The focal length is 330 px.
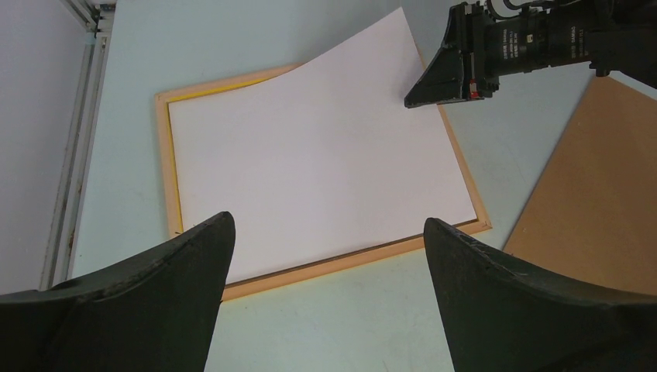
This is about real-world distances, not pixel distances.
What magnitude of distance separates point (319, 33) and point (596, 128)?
1.608 ft

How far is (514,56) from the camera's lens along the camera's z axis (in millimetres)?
342

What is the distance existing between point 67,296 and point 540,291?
0.316 feet

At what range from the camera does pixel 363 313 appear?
1.458 ft

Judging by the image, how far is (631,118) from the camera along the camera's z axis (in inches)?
21.45

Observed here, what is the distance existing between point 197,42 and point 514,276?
63.6 cm

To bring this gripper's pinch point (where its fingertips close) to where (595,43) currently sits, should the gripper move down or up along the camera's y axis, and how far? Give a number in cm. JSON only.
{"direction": "up", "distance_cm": 14.0}

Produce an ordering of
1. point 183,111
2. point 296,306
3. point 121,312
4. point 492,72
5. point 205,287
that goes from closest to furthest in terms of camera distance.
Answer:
point 121,312 → point 205,287 → point 492,72 → point 296,306 → point 183,111

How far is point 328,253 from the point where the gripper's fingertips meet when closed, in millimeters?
328

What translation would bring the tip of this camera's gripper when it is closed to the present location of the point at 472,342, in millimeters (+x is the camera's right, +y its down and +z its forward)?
(45, 30, -49)

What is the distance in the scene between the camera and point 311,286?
1.490 ft

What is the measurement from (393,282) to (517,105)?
36.2 centimetres

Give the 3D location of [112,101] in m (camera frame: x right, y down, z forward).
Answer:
(-0.356, -0.140, 0.541)

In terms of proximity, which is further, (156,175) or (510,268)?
(156,175)

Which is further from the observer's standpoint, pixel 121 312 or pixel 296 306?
pixel 296 306

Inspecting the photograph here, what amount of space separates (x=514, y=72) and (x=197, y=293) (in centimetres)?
38.1

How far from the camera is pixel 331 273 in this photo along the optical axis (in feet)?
1.505

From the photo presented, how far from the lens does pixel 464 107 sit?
54.9 cm

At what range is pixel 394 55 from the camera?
1.902ft

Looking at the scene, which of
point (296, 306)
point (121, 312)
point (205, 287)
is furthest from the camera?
point (296, 306)

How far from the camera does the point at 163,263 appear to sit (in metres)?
0.093

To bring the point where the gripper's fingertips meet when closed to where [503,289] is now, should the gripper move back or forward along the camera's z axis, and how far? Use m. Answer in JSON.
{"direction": "back", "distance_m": 0.067}

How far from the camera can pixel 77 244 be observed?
0.467 meters

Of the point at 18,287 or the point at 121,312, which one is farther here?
the point at 18,287

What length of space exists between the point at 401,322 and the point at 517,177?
0.284 m

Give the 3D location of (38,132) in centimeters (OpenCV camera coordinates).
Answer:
(-45.0, -8.4, 50.8)

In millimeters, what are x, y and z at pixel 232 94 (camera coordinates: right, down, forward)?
(-162, -152, 548)
